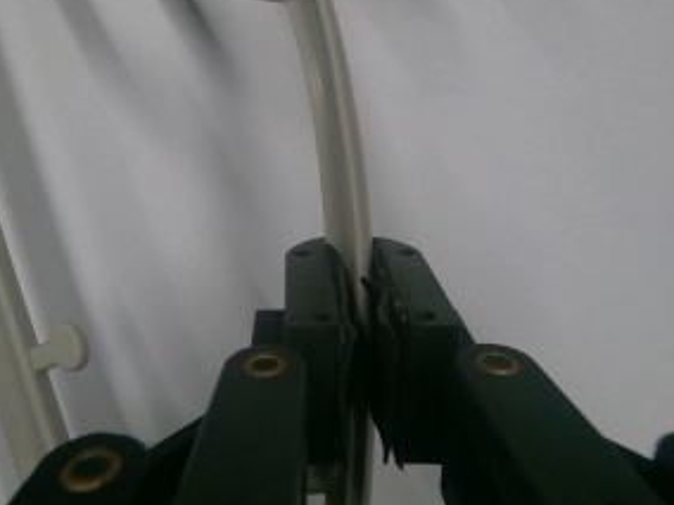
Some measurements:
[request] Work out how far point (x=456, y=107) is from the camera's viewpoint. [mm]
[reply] It's roughly 172 millimetres from the lens.
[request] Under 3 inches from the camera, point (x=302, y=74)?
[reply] no
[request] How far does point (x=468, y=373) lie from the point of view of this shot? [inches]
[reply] Close to 2.7 inches.
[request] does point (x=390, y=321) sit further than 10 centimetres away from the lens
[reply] no
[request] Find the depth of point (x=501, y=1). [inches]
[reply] Somewhere near 7.6 inches.
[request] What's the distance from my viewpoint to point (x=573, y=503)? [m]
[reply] Its depth is about 0.050 metres.
